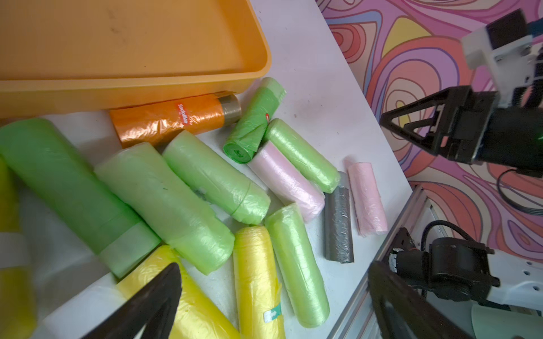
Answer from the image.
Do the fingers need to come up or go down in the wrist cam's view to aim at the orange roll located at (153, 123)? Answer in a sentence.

Going by the hand-eye camera, the hand must shift toward the orange roll located at (153, 123) up.

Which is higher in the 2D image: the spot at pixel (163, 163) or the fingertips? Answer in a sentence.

The spot at pixel (163, 163) is higher in the 2D image.

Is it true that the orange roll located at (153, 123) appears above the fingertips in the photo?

Yes.

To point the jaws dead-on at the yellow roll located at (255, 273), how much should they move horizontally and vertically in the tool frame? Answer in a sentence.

It's 19 mm to the left and 110 mm down in the gripper's frame.

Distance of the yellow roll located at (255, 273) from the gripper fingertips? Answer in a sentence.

Distance from the claw tips to the yellow roll located at (255, 273) is estimated at 137 mm.

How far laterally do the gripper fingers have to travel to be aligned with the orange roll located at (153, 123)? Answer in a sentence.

Lining my fingers up with the orange roll located at (153, 123) takes a sideways move of 129 mm to the left.

